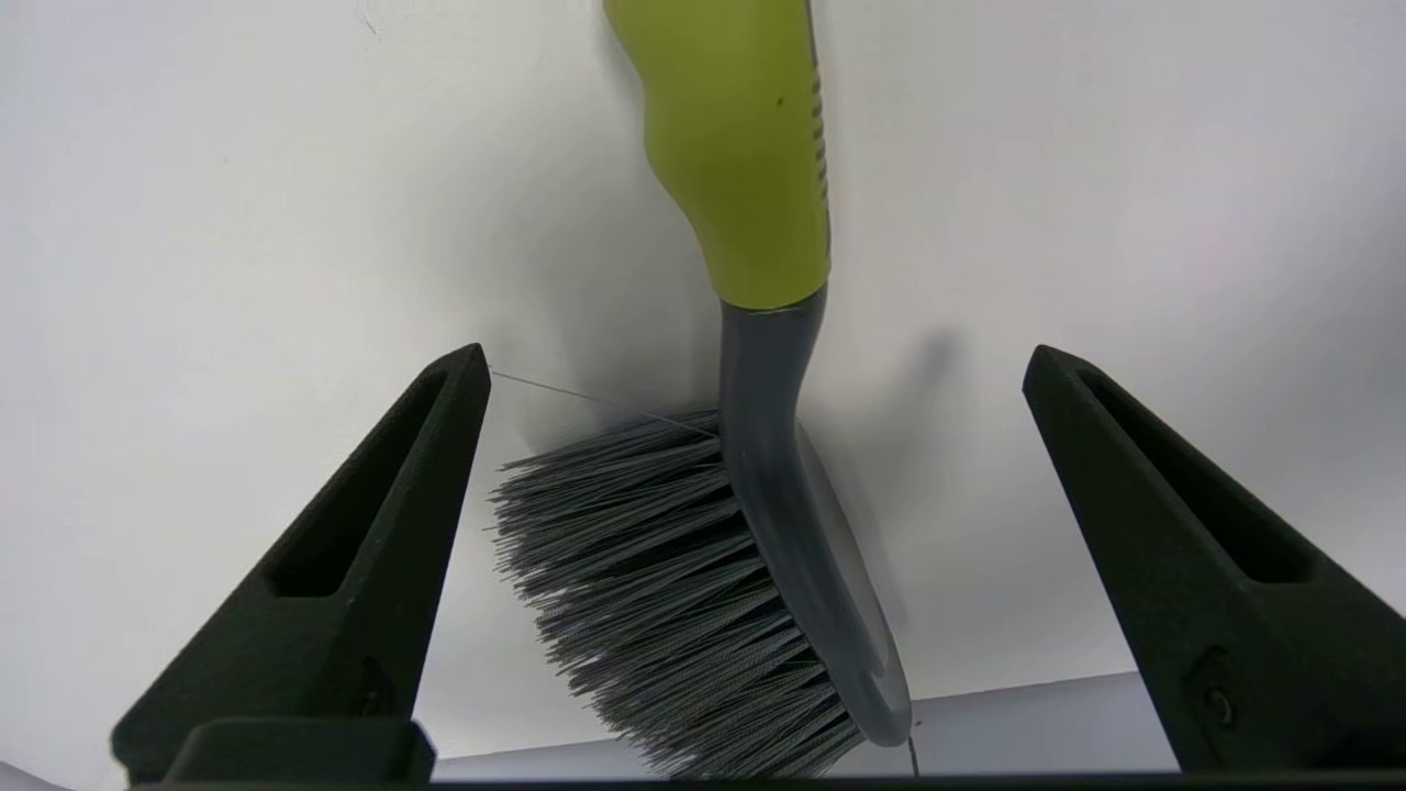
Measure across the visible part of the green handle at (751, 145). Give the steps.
Real span ~ 2.6 cm
Opposite edges: (649, 160), (821, 136)
Apparent span = sqrt((821 - 649)**2 + (160 - 136)**2) = 174 px
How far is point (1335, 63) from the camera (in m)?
0.12
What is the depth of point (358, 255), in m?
0.15
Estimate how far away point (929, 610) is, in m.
0.23
